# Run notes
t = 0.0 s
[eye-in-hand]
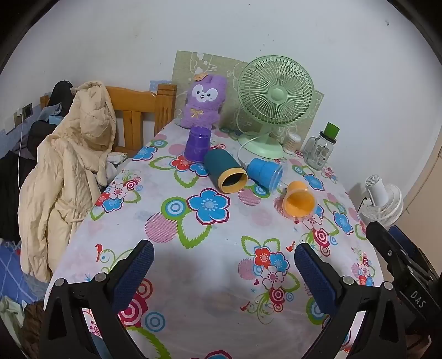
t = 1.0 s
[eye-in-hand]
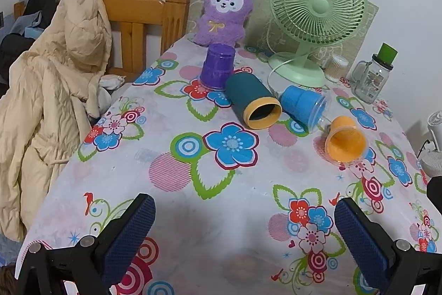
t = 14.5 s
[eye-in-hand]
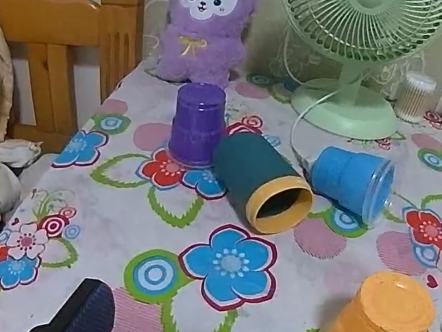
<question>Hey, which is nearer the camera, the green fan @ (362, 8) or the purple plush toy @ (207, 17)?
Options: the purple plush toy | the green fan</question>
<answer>the green fan</answer>
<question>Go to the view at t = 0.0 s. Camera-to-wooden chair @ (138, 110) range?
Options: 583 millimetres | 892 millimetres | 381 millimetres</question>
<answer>583 millimetres</answer>
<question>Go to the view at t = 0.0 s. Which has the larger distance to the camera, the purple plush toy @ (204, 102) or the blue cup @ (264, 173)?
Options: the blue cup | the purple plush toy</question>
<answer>the purple plush toy</answer>
